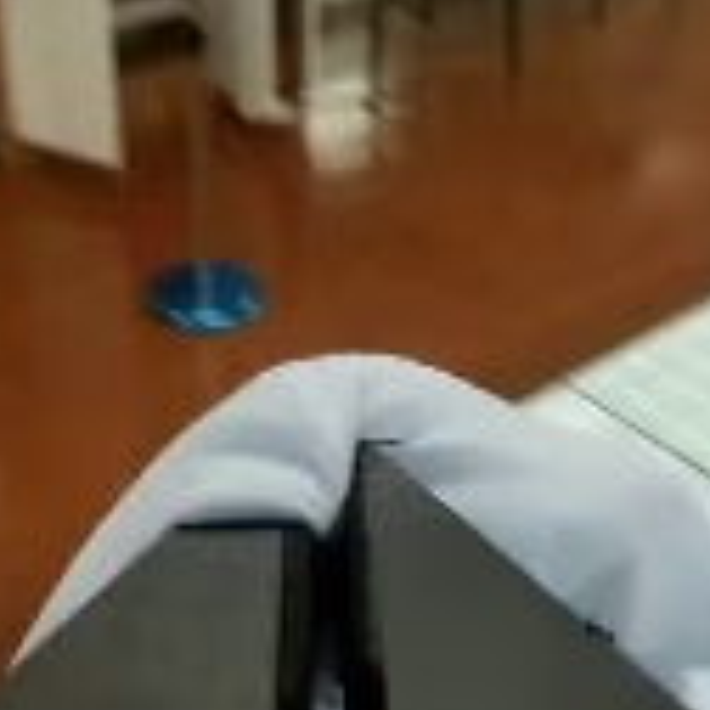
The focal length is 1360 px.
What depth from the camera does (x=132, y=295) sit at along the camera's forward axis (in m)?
2.510

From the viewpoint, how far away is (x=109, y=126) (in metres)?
2.778

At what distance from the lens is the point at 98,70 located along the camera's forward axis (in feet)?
8.888

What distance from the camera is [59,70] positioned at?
9.018ft

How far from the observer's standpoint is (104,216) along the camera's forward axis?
2.746m

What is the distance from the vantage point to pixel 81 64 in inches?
106.92

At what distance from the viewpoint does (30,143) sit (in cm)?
288.9

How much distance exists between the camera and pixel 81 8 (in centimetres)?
263.5
